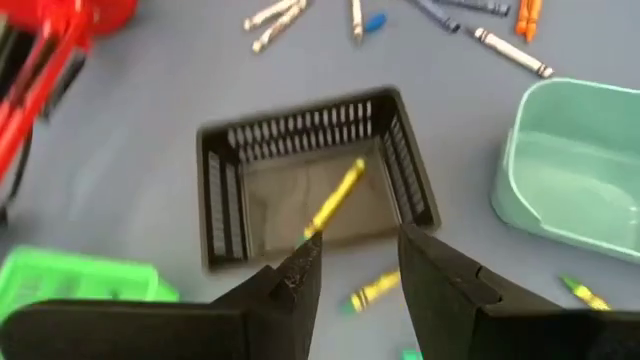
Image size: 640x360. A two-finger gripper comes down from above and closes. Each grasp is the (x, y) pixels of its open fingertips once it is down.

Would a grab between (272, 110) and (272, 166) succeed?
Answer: Yes

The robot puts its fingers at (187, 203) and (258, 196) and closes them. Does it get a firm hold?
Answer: Yes

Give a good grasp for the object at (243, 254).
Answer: [[269, 108], [283, 166]]

